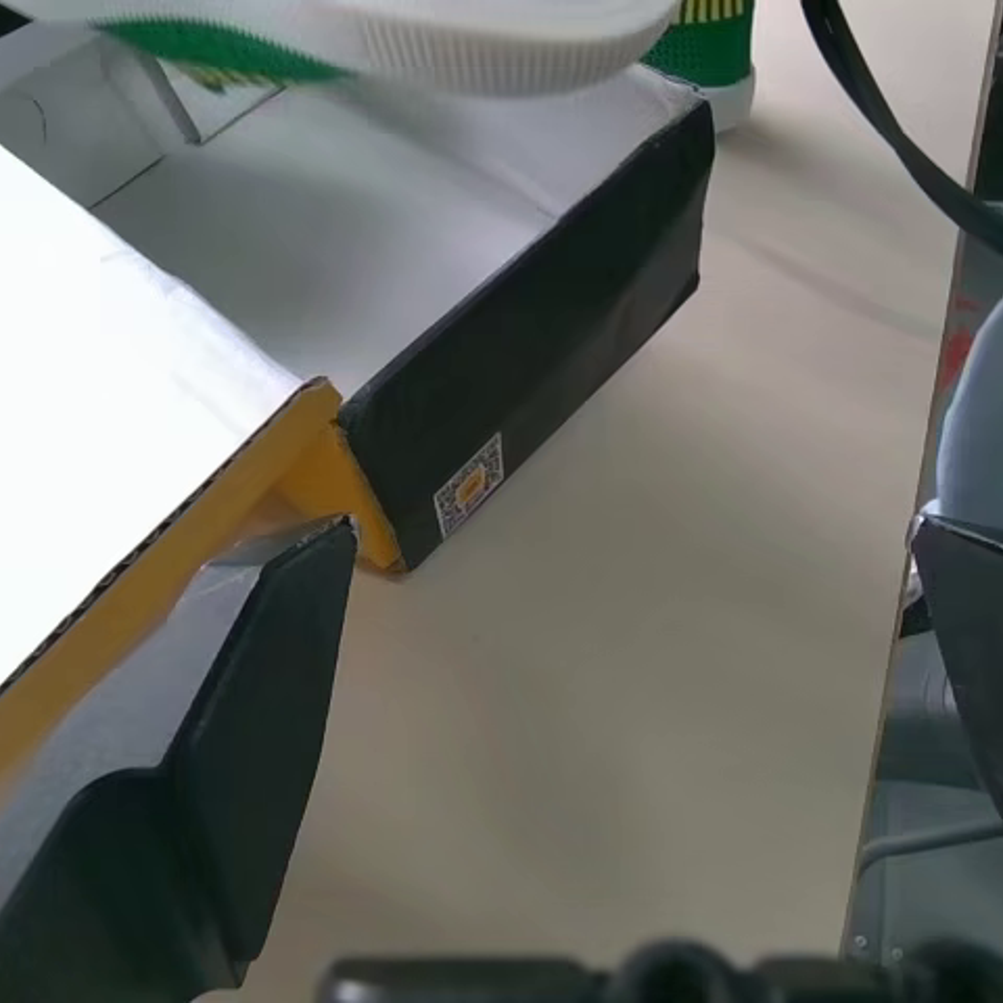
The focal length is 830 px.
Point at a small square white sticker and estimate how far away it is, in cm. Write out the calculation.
Location: (469, 483)
Opposite edges: (437, 519), (502, 454)
Size in the image = √((502 - 437)² + (519 - 454)²) = 92 px
Real size ≈ 2.3 cm
Depth = focal length · real size / size in the image = 830 · 2.3 / 92 = 20.7 cm
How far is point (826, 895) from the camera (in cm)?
17.3
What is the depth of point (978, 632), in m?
0.089
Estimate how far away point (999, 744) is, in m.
0.084
